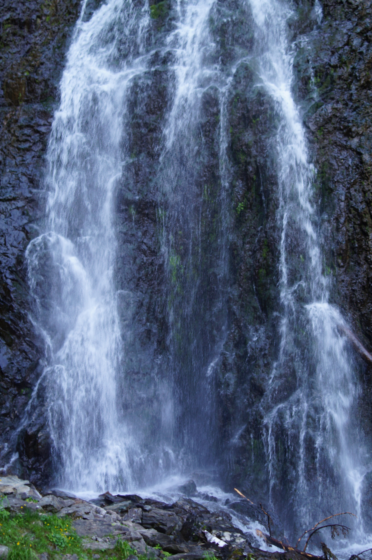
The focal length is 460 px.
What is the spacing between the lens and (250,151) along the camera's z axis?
12227 mm

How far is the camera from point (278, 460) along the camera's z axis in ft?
34.1

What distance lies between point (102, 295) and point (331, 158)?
684 cm

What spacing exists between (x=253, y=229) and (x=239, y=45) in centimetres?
570

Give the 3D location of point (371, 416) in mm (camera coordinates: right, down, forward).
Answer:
(4186, 3073, 10492)

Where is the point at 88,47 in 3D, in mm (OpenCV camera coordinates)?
(-3037, -7223, 14461)

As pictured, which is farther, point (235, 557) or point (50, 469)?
point (50, 469)

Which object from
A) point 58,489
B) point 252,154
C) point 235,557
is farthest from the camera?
point 252,154

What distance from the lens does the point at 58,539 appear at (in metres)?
6.20

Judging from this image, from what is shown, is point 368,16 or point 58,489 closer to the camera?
point 58,489

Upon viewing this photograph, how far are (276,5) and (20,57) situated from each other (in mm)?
7780

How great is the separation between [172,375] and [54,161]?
22.4 feet

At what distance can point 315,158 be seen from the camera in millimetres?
11750

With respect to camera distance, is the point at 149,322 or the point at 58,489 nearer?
the point at 58,489

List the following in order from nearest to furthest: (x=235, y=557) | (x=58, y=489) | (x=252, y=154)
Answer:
(x=235, y=557), (x=58, y=489), (x=252, y=154)

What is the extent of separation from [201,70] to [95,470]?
1115 centimetres

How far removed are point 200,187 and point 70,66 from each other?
18.9 feet

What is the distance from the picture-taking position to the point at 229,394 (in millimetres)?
11477

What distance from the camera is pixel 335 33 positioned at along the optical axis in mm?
12492

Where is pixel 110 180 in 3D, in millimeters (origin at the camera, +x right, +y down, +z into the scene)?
(-2153, -2814, 13164)

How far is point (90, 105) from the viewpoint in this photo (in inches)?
536

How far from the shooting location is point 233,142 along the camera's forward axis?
41.1ft

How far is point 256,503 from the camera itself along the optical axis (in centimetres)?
1016
